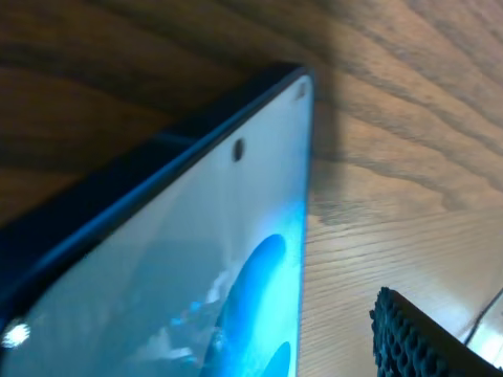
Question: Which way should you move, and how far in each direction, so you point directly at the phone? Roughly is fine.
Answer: Left: 27 mm, up: 28 mm

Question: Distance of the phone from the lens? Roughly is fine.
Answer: 64 mm

